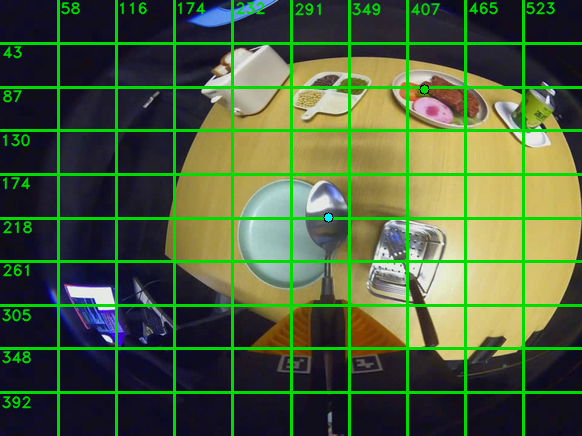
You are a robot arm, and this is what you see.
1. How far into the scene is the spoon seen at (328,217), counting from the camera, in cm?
Around 15.9 cm
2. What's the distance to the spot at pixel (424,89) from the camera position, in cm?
Around 25.0 cm
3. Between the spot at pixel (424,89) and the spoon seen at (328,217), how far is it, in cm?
Around 38.9 cm
